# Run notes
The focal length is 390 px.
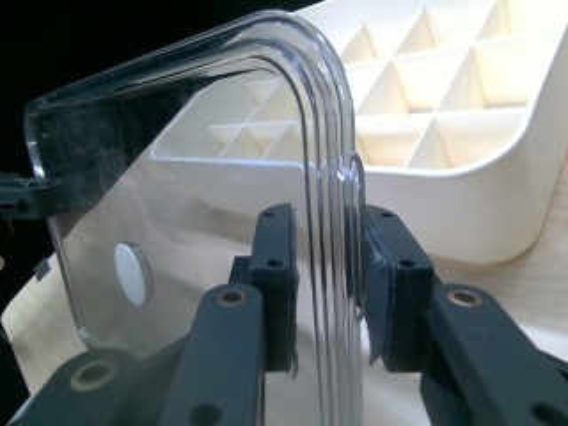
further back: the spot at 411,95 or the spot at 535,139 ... the spot at 411,95
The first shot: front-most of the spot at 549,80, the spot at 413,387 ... the spot at 549,80
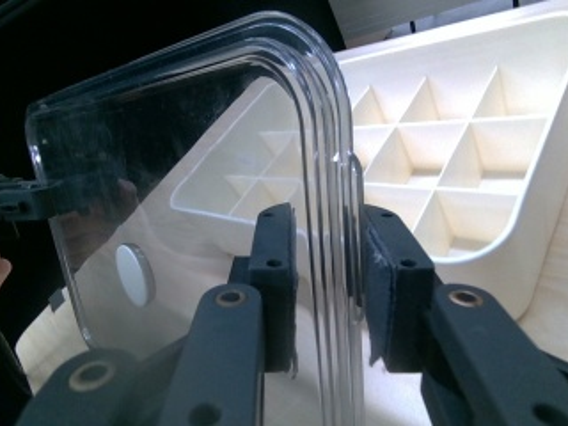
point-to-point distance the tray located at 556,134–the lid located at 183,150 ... 18.9 cm
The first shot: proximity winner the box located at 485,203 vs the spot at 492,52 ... the box located at 485,203
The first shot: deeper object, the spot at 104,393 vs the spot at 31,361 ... the spot at 31,361
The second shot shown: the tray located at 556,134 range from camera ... 19.5 cm
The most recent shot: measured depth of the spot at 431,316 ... 7.0 cm
